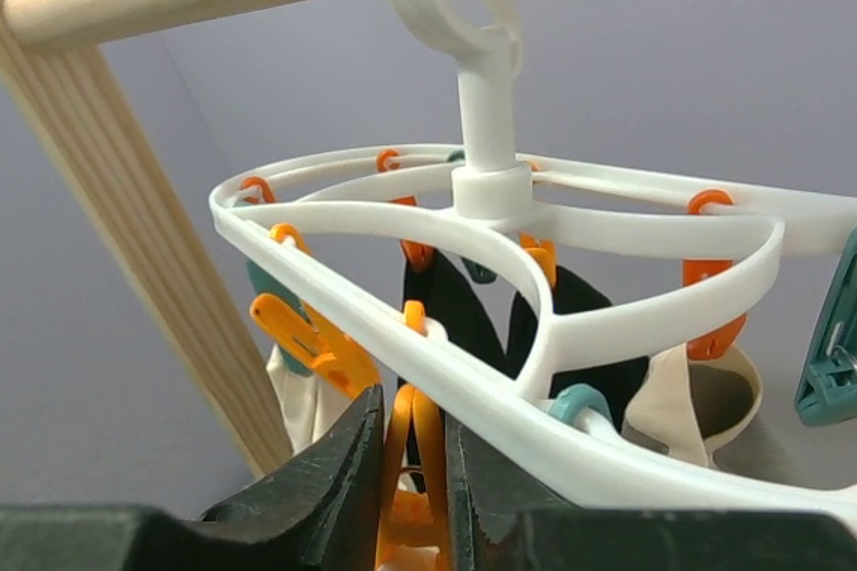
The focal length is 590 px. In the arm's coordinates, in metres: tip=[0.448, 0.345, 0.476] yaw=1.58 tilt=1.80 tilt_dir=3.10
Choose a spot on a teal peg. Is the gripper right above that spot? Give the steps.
Teal peg: pixel (845, 335)
Going straight down, the gripper lands at: (414, 405)
Gap right in the picture ≈ 0.130 m
Gap up in the picture ≈ 0.045 m
Picture right, in the arm's axes = (cos(yaw), sin(yaw)) = (cos(1.58), sin(1.58)) = (-0.009, 1.000)
Picture up, in the arm's axes = (-sin(yaw), cos(yaw)) = (-1.000, -0.009)
Move = gap right · picture right + gap up · picture up = 0.130 · (-0.009, 1.000) + 0.045 · (-1.000, -0.009) = (-0.046, 0.130) m
New position = tip + move = (0.448, 0.345) + (-0.046, 0.130) = (0.402, 0.475) m
Length of the move = √((-0.046)² + 0.130²) = 0.138 m
Lined up (within 0.02 m)? 0.138 ≥ 0.02, so no
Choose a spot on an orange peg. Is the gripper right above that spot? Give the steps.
Orange peg: pixel (427, 425)
Going straight down, the gripper lands at: (414, 405)
Gap right in the picture ≈ 0.006 m
Gap up in the picture ≈ -0.016 m
Picture right, in the arm's axes = (cos(yaw), sin(yaw)) = (cos(1.58), sin(1.58)) = (-0.009, 1.000)
Picture up, in the arm's axes = (-sin(yaw), cos(yaw)) = (-1.000, -0.009)
Move = gap right · picture right + gap up · picture up = 0.006 · (-0.009, 1.000) + (-0.016) · (-1.000, -0.009) = (0.016, 0.006) m
New position = tip + move = (0.448, 0.345) + (0.016, 0.006) = (0.464, 0.351) m
Length of the move = √(0.016² + 0.006²) = 0.017 m
Lined up (within 0.02 m)? 0.017 < 0.02, so yes
